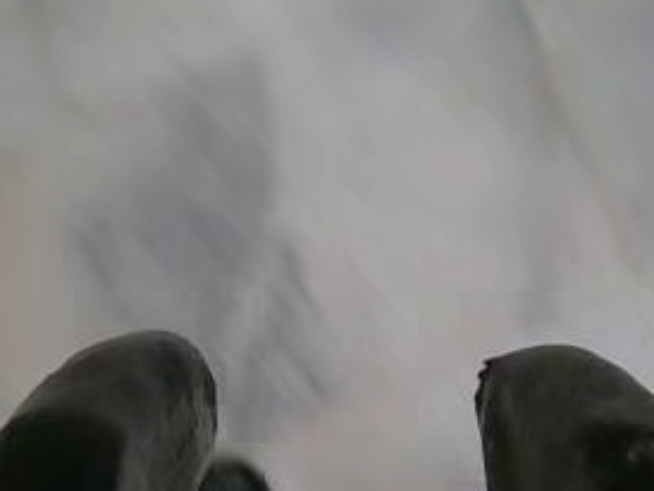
the depth at the spot at pixel [235, 82]? In m, please. Tell me briefly.
Answer: Roughly 0.644 m.
Which one is deeper in the image, the spot at pixel [492, 148] or the spot at pixel [94, 475]? Answer in a sentence.
Answer: The farther one is the spot at pixel [492, 148].
Compare the spot at pixel [461, 201] with the spot at pixel [631, 392]: which one is closer to the camera? Answer in a sentence.
Answer: The spot at pixel [631, 392] is closer.
